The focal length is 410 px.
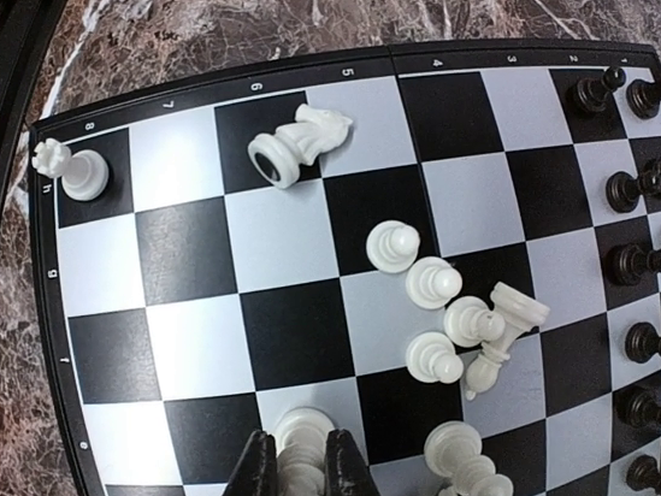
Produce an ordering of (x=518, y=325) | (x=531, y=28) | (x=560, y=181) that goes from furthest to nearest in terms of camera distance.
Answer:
1. (x=531, y=28)
2. (x=560, y=181)
3. (x=518, y=325)

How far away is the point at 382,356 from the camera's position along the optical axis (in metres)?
0.125

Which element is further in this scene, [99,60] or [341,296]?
[99,60]

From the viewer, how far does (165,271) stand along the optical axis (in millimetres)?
125

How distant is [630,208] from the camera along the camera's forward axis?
0.422 feet

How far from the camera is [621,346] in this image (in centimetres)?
12.9

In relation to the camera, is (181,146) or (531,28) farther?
(531,28)

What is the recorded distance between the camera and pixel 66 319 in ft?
0.399

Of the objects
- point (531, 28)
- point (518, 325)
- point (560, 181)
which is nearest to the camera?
point (518, 325)

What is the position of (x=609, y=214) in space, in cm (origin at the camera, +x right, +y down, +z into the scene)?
(10.7, -1.2, 13.3)

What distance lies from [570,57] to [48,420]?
0.863ft

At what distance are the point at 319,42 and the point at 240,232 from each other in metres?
0.085

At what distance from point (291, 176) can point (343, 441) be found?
73 mm

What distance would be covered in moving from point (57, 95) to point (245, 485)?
17.2cm

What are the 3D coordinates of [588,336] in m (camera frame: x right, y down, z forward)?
(0.094, 0.032, 0.128)

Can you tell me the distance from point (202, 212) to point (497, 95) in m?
0.111

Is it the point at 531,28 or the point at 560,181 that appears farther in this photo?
the point at 531,28

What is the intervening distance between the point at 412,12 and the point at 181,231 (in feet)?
0.425

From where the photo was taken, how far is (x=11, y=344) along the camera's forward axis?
0.135m

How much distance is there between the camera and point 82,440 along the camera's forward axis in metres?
0.118

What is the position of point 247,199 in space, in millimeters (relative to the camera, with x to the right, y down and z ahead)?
(-26, -15, 128)

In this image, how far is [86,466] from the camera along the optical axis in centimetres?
11.7

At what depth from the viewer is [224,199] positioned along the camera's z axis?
12.7 centimetres
